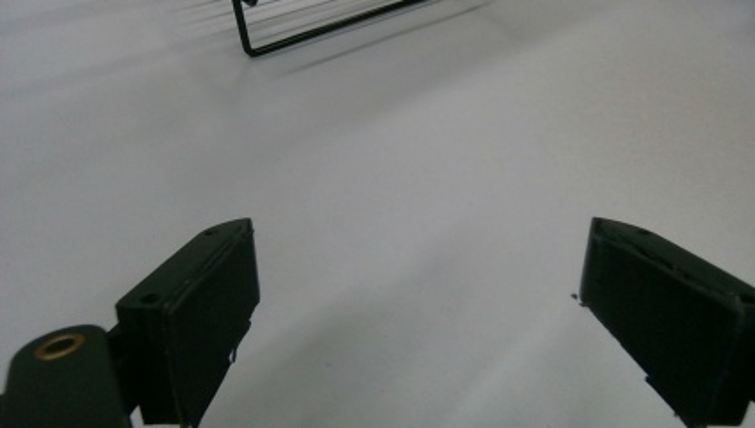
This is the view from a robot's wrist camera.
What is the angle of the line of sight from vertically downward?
roughly 36 degrees

